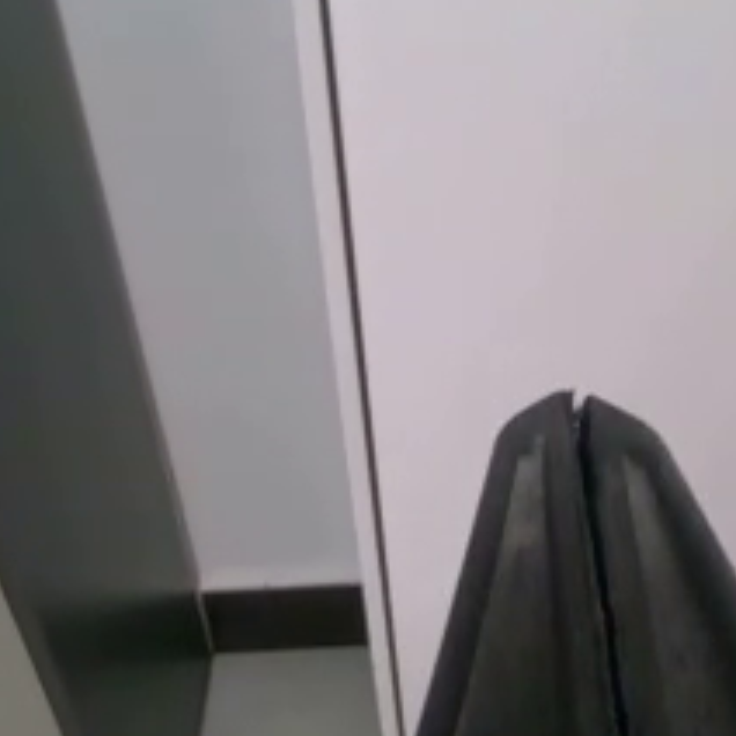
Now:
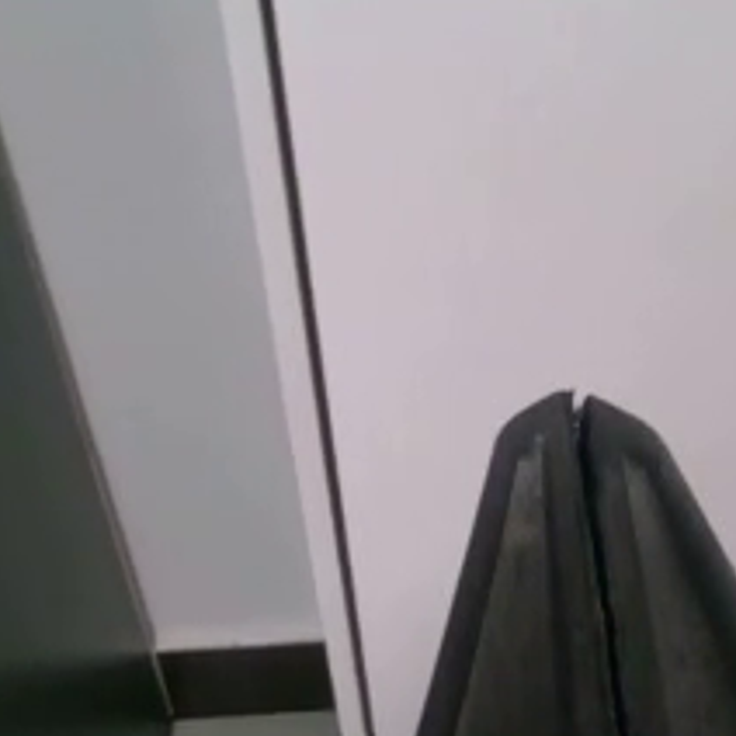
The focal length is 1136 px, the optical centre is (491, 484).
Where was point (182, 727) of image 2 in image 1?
[221, 660]
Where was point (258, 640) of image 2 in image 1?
[294, 582]
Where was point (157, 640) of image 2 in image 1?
[202, 581]
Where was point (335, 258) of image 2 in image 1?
[375, 251]
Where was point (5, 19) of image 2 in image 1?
[102, 60]
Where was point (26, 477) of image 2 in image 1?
[109, 431]
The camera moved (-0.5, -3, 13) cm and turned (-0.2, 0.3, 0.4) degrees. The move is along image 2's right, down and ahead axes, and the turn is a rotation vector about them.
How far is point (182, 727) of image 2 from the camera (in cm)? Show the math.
In image 1: (221, 660)
Lens distortion: small
Without the rotation = (221, 660) rotated by (0.2, -0.3, -0.4) degrees = (216, 658)
Parallax in y = 658 - 727 = -69 px
Pixels from centre = 658 - 484 = 174 px
Depth = (focal length * move down - pixels from centre * move ahead) / parallax = (1136 * (-3) - 174 * 13) / (-69) = (-3408 - 2262) / (-69) = -5670 / (-69) = 82.2 cm
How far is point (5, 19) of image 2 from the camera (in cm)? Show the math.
In image 1: (102, 60)
Lens distortion: small
Without the rotation = (102, 60) rotated by (0.2, -0.3, -0.4) degrees = (92, 57)
Parallax in x = 92 - 5 = 87 px
Pixels from centre = 92 - 491 = -399 px
Depth = (focal length * move right - pixels from centre * move ahead) / parallax = (1136 * (-0.5) - (-399) * 13) / 87 = (-568 - (-5187)) / 87 = 4619 / 87 = 53.1 cm
